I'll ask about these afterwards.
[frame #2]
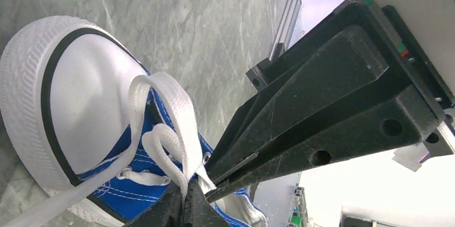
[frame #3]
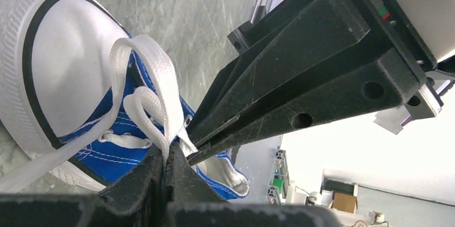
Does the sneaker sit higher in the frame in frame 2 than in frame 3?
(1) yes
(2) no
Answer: 2
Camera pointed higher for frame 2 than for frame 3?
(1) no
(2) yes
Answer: 2
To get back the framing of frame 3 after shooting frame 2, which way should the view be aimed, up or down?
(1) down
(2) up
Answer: 1
